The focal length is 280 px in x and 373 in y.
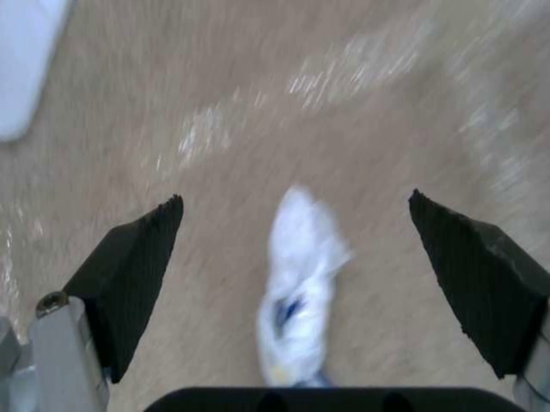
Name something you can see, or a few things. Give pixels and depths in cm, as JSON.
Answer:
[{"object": "crumpled tissue", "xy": [298, 292], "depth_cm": 24.9}]

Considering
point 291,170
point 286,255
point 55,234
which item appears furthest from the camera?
point 55,234

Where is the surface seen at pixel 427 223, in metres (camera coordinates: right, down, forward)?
(0.060, 0.005, 0.110)

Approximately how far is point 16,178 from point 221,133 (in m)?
0.263

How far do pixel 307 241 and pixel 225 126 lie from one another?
13.1 cm

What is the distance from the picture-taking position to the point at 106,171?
321 millimetres

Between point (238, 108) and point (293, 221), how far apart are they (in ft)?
0.376

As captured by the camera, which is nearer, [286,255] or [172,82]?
[286,255]

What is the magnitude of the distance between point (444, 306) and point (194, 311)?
0.255m

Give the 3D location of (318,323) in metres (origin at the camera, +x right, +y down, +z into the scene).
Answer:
(0.038, 0.079, 0.251)

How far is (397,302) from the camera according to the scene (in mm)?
275

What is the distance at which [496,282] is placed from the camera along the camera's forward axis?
0.255ft

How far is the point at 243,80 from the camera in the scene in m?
0.296

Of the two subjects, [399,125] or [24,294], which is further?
[24,294]

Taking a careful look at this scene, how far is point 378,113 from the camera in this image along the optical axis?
0.907 ft

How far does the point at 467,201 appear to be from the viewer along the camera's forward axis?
265 mm

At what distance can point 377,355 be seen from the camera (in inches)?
10.94

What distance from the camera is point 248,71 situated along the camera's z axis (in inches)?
11.63
